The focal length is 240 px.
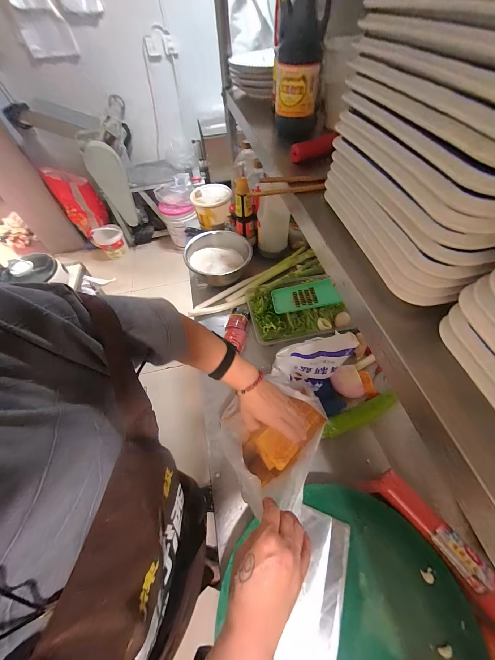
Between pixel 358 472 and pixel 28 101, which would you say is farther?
pixel 28 101

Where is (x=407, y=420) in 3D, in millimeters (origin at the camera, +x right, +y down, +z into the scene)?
(379, 214, 569)

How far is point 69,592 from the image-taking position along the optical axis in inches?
7.01

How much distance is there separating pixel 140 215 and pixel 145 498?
2490 mm

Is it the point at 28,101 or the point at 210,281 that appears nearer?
the point at 210,281

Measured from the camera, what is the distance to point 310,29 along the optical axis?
484 millimetres

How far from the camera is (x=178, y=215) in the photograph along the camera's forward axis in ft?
6.710

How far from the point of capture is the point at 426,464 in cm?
52.5

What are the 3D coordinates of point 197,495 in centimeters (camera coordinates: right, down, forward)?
(-14.4, 48.1, 69.9)

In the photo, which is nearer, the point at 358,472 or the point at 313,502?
the point at 313,502

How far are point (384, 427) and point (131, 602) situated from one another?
571 mm

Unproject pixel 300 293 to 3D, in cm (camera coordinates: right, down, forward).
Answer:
(17.4, -12.0, 78.6)

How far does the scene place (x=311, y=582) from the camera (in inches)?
16.30

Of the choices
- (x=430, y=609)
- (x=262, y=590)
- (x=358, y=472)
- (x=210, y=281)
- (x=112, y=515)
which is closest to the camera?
(x=112, y=515)

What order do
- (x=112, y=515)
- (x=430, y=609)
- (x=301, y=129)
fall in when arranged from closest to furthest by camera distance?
(x=112, y=515), (x=430, y=609), (x=301, y=129)

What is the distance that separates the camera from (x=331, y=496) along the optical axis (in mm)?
479

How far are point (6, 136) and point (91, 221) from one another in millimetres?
681

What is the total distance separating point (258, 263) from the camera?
975 millimetres

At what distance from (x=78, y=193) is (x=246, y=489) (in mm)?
2519

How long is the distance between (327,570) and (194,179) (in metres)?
2.556

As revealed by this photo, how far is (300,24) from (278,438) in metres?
0.797

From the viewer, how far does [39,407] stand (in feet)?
0.682

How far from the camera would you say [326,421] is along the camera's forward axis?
515mm
